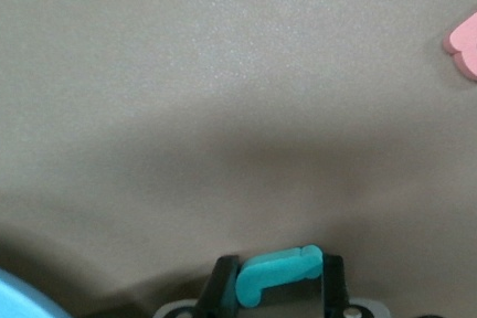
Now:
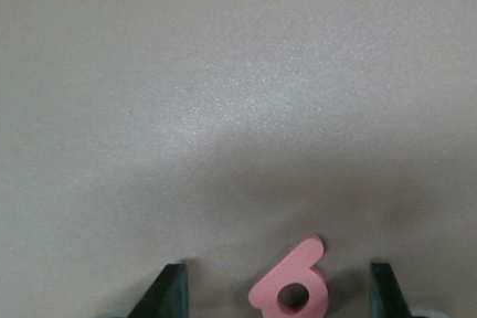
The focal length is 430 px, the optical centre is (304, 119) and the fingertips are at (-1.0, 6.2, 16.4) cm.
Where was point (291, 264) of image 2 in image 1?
out of view
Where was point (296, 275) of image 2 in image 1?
out of view
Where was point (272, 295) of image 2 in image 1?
[473, 38]
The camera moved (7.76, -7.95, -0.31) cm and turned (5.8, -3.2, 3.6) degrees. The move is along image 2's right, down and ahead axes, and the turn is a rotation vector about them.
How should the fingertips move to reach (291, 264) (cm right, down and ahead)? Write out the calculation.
Same point in image 1: out of view, so can't triangulate
Depth by eye ≈ 15.2 cm
Right of the camera = (x − centre x) × depth ÷ focal length = (291 − 304) × 15.2 ÷ 430 = -0.5 cm
Down from the camera = (y − centre y) × depth ÷ focal length = (264 − 119) × 15.2 ÷ 430 = 5.1 cm
From the fingertips = (right, down, depth) − fingertips = (-0.5, 5.1, 15.2) − (-1.0, 6.2, 16.4) = (0.5, -1.1, -1.2) cm
Would the fingertips close on that exact spot? maybe
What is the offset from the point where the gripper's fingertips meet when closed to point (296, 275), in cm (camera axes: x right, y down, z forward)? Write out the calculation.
Same point in image 1: out of view, so can't triangulate
Depth by eye ≈ 15.2 cm
Right of the camera = (x − centre x) × depth ÷ focal length = (296 − 304) × 15.2 ÷ 430 = -0.3 cm
Down from the camera = (y − centre y) × depth ÷ focal length = (275 − 119) × 15.2 ÷ 430 = 5.5 cm
From the fingertips = (right, down, depth) − fingertips = (-0.3, 5.5, 15.2) − (-1.0, 6.2, 16.4) = (0.7, -0.7, -1.2) cm
Would the fingertips close on that exact spot? yes
